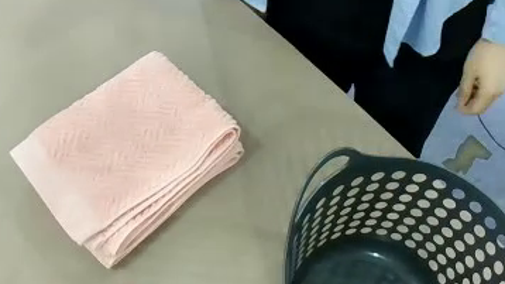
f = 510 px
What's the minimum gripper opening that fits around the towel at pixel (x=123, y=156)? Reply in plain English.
From the image, the width of the towel at pixel (x=123, y=156) is estimated at 24.4 centimeters.

